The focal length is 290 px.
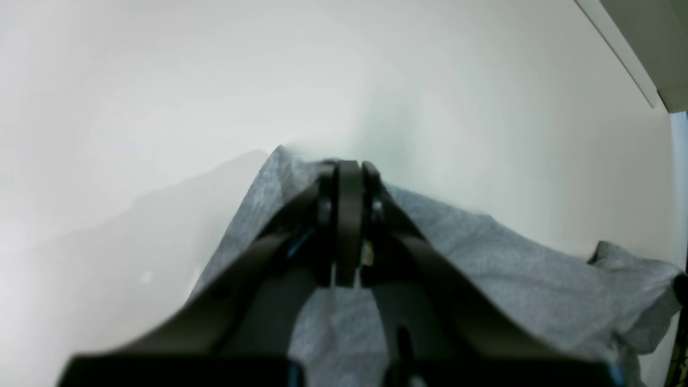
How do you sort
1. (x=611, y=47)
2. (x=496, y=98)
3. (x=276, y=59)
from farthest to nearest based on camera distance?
(x=611, y=47) → (x=496, y=98) → (x=276, y=59)

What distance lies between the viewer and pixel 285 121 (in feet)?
0.642

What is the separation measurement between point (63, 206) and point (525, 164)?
1.181 ft

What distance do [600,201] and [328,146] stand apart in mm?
356

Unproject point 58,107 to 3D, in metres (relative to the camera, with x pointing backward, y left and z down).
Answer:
(-0.146, 0.148, -0.045)

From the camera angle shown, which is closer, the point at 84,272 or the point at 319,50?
the point at 84,272

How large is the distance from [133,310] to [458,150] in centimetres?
25.8

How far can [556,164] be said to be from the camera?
321mm

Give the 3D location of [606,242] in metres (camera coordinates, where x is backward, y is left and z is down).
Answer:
(-0.350, -0.311, 0.055)

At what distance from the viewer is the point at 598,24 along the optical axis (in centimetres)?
37.9

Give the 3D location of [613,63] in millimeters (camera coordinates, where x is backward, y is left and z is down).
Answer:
(-391, -358, -182)

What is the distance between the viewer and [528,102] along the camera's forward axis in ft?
1.004

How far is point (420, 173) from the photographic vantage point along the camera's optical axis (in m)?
0.241

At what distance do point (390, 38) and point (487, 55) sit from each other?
0.113 meters

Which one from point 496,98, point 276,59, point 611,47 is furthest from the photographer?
point 611,47

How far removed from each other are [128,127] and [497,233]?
26.5 centimetres

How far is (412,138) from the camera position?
23.9cm

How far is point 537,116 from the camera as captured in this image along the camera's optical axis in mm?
312

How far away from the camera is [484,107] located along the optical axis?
0.277 m

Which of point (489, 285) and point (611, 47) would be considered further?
point (611, 47)

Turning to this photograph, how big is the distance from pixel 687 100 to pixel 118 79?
0.725 meters

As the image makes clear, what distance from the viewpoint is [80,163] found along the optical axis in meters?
0.148

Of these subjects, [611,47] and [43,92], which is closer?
[43,92]
